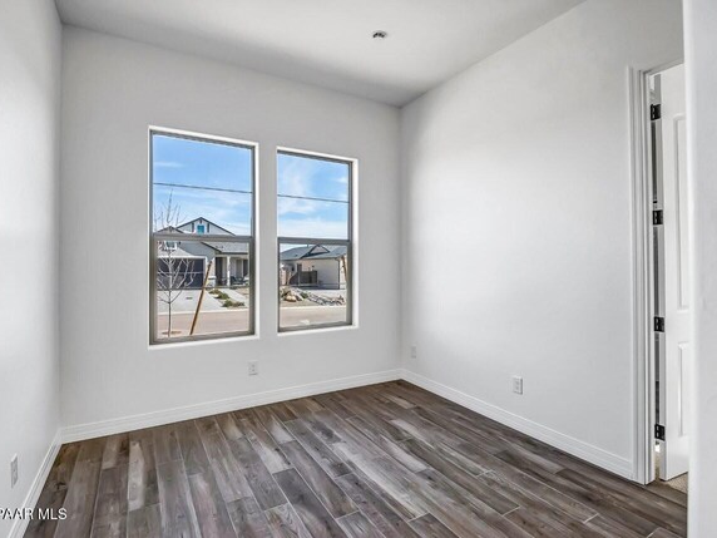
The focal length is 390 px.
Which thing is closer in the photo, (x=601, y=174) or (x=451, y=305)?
(x=601, y=174)

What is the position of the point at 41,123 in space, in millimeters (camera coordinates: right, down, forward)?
(-1821, -836, 2157)

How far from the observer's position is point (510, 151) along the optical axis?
3.02m

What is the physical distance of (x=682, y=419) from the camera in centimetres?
236

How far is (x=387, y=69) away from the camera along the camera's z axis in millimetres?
3387

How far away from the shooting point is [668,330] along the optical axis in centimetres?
227

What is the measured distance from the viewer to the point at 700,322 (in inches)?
33.5

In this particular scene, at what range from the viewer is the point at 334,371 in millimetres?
3791

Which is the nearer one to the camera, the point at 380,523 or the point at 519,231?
the point at 380,523

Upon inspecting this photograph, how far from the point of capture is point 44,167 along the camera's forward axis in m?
2.21

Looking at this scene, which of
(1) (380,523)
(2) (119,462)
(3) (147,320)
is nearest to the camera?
(1) (380,523)

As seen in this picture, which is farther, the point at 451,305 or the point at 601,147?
the point at 451,305

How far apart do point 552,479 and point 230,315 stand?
2.63 meters

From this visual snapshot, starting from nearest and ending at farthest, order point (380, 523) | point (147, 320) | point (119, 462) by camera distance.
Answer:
1. point (380, 523)
2. point (119, 462)
3. point (147, 320)

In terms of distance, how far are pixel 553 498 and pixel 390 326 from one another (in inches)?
89.4

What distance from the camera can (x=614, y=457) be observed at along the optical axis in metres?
2.36

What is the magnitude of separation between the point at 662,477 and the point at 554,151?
2091 millimetres

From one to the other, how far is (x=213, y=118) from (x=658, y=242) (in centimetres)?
326

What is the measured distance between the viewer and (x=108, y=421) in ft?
9.04

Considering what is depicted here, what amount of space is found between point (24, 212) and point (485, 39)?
318 centimetres

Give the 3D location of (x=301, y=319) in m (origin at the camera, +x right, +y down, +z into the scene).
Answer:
(-0.56, 0.49, 3.77)

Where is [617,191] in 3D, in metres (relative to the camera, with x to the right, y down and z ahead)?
(1.55, -0.47, 2.37)

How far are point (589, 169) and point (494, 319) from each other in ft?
4.19
